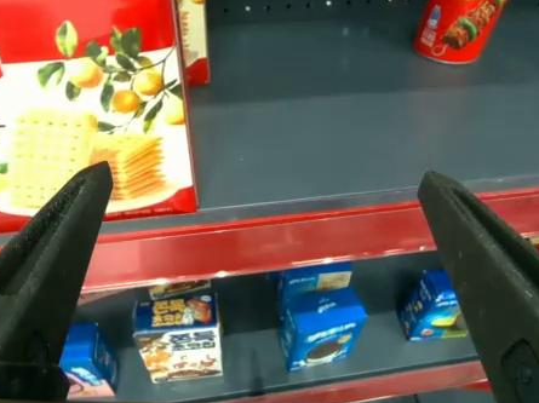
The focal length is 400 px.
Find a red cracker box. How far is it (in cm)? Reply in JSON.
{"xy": [13, 74], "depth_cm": 18.0}
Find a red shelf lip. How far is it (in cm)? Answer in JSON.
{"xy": [259, 245], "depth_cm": 27.6}
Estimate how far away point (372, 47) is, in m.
0.423
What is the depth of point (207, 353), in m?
0.519
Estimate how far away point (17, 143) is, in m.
0.202
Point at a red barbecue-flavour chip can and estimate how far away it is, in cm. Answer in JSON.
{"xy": [466, 3], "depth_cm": 35.8}
